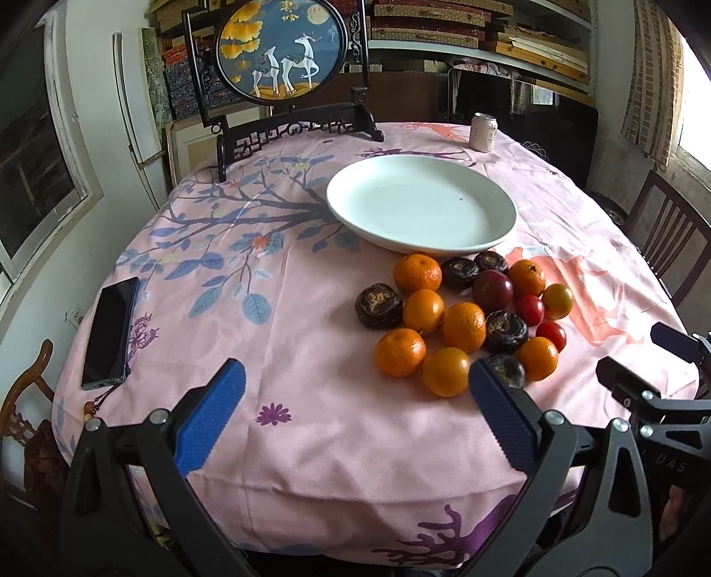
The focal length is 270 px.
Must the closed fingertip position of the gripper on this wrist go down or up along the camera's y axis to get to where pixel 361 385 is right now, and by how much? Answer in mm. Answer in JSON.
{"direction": "down", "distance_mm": 44}

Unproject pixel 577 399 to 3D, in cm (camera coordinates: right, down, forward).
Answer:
(18.4, 9.9, 15.5)

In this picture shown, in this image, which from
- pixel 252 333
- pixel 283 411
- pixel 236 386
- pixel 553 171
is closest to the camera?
pixel 236 386

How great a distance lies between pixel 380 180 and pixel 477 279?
0.242 meters

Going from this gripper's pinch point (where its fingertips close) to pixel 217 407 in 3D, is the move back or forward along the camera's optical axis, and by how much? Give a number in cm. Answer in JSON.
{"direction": "back", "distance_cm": 4.8}

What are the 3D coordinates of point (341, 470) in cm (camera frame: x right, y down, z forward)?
(-0.9, 11.6, 13.8)

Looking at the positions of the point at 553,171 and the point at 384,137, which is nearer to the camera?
the point at 553,171

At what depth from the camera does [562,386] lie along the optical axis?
0.555 ft

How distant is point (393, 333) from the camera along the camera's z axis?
0.202 m

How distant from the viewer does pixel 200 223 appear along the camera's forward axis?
1.253ft

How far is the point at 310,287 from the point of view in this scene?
0.883 feet

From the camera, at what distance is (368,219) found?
336 mm

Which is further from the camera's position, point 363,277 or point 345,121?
point 345,121

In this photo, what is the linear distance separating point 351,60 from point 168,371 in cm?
143.9

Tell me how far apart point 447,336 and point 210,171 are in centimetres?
61.0

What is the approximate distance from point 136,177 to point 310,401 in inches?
59.62

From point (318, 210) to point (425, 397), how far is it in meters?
0.283

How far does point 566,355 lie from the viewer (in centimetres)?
19.4

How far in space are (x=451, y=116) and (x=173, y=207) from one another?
3.999 feet

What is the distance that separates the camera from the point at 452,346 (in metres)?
0.198

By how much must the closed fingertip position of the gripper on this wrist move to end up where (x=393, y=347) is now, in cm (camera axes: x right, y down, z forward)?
(2.7, 1.3, 6.0)

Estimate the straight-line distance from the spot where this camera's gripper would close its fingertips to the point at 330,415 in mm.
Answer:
80

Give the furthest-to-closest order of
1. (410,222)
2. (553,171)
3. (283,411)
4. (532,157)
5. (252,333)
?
(532,157) → (553,171) → (410,222) → (252,333) → (283,411)

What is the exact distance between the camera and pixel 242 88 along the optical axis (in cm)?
43.5

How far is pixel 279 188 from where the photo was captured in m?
0.433

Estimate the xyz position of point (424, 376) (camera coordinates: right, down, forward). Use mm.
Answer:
(48, 67, 180)

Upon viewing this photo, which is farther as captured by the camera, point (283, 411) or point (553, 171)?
point (553, 171)
